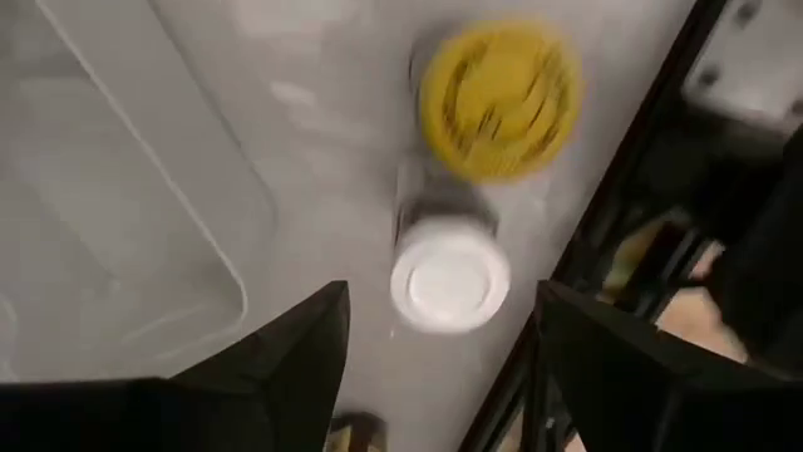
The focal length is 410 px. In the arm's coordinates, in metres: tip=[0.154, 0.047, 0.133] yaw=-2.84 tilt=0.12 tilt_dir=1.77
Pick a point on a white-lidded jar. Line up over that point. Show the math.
White-lidded jar: at (448, 275)
Spot straight below the gripper: (439, 228)
Offset right in the picture ≈ 0.004 m
Offset up in the picture ≈ -0.017 m
Picture right, in the arm's axes = (cos(yaw), sin(yaw)) = (cos(-2.84), sin(-2.84)) = (-0.955, -0.297)
Picture up, in the arm's axes = (-sin(yaw), cos(yaw)) = (0.297, -0.955)
Move = offset right × picture right + offset up × picture up = 0.004 × (-0.955, -0.297) + (-0.017) × (0.297, -0.955) = (-0.009, 0.015) m
Goal = tip + move = (0.154, 0.047) + (-0.009, 0.015) = (0.145, 0.062) m
Length of the move = √((-0.009)² + 0.015²) = 0.017 m
Lined up before moving (within 0.02 m)? 0.017 < 0.02, so yes
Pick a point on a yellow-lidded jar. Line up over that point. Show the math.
Yellow-lidded jar: at (499, 82)
Spot straight below the gripper: (439, 228)
Offset right in the picture ≈ 0.016 m
Offset up in the picture ≈ 0.049 m
Picture right, in the arm's axes = (cos(yaw), sin(yaw)) = (cos(-2.84), sin(-2.84)) = (-0.955, -0.297)
Picture up, in the arm's axes = (-sin(yaw), cos(yaw)) = (0.297, -0.955)
Move = offset right × picture right + offset up × picture up = 0.016 × (-0.955, -0.297) + 0.049 × (0.297, -0.955) = (-0.001, -0.052) m
Goal = tip + move = (0.154, 0.047) + (-0.001, -0.052) = (0.153, -0.005) m
Length of the move = √((-0.001)² + (-0.052)²) = 0.052 m
Lined up before moving (within 0.02 m)? 0.052 ≥ 0.02, so no
